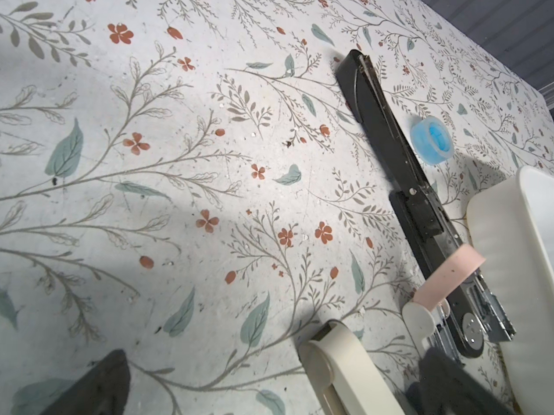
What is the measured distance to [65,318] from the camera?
140 millimetres

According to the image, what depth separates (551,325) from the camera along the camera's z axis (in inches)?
10.03

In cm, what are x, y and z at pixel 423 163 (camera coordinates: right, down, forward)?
(16.7, -4.8, 33.8)

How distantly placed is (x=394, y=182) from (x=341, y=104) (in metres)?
0.092

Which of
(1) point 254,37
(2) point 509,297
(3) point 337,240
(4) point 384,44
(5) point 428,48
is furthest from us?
(5) point 428,48

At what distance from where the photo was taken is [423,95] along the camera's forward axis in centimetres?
39.2

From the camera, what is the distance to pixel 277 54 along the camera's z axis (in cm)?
27.2

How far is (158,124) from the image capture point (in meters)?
0.192

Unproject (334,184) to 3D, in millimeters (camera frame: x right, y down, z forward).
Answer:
(50, -19, 257)

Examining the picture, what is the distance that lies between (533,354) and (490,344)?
1.30 inches

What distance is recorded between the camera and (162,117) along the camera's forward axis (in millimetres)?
196

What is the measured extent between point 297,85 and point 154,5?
0.130 m

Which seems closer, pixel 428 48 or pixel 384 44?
pixel 384 44

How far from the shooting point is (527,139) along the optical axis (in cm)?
53.5

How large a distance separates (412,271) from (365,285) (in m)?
0.062

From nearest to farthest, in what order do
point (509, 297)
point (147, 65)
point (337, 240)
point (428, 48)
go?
1. point (147, 65)
2. point (337, 240)
3. point (509, 297)
4. point (428, 48)

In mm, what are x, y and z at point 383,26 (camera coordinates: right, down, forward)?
(146, -232, 397)

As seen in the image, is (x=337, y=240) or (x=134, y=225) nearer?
(x=134, y=225)

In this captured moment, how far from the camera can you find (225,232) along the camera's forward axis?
0.193 m

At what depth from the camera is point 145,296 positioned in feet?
0.523

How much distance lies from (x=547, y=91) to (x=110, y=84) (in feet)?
3.127

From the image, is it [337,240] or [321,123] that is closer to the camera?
[337,240]

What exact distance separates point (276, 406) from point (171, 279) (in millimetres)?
92
